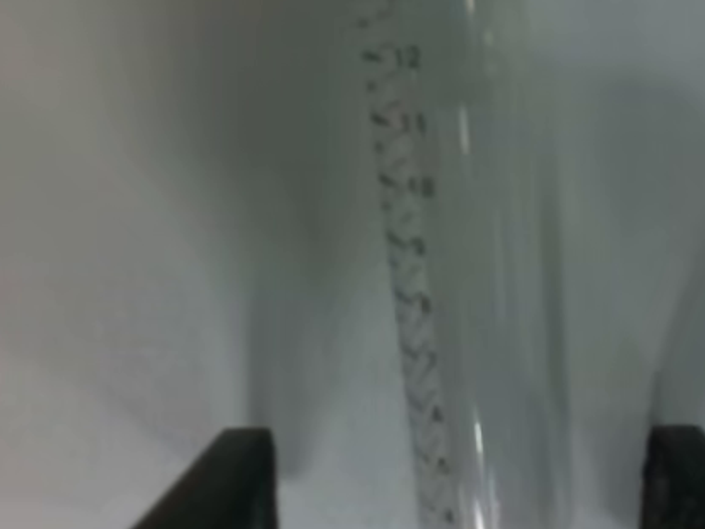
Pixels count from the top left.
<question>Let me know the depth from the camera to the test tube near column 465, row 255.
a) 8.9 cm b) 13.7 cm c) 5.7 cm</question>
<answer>b</answer>
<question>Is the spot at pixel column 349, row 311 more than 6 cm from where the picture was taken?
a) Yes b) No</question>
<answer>a</answer>
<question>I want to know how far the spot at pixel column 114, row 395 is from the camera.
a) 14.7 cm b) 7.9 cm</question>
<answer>a</answer>
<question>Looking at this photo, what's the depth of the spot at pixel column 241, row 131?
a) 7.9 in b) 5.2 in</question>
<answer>b</answer>
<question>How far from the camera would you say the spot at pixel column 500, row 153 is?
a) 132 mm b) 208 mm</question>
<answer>a</answer>
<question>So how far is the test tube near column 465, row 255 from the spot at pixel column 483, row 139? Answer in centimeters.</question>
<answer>1.6 cm</answer>
